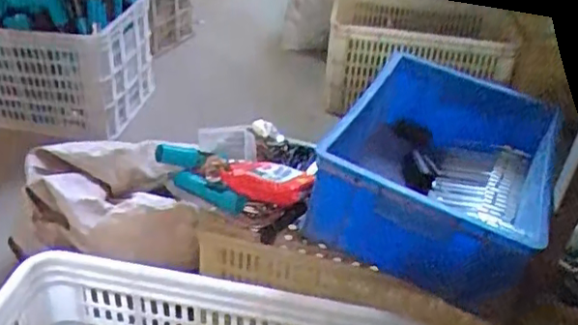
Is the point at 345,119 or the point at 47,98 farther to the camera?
the point at 47,98

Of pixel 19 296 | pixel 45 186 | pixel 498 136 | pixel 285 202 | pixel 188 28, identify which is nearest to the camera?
pixel 19 296

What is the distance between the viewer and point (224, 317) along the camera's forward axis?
2.496ft

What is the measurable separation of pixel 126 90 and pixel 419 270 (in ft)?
2.851

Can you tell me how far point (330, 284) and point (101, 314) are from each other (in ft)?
1.077

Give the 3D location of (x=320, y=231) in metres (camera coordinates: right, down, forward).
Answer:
(0.045, 0.099, 0.846)

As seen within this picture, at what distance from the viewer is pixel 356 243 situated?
83.4 centimetres

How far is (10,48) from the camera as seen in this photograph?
128.1cm

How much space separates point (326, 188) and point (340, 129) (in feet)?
0.269

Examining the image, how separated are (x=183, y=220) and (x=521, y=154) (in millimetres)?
585

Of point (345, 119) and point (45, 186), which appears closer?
point (345, 119)

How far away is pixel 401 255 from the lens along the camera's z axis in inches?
31.68

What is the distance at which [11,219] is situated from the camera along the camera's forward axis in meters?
1.025

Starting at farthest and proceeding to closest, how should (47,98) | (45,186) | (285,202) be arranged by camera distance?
(47,98), (45,186), (285,202)

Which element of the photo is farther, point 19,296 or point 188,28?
point 188,28

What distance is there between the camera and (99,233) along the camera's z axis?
3.013 feet

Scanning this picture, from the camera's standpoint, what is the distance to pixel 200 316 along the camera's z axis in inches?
30.25

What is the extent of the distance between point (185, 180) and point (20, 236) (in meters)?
0.374

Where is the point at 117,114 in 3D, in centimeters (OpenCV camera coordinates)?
(-41.9, -11.7, 143.4)

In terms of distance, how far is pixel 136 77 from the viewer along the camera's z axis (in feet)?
4.713

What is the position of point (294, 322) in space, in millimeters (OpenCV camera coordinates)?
(7, 204, 748)

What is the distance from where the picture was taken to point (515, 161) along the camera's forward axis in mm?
1011

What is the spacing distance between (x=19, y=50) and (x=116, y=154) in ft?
1.539
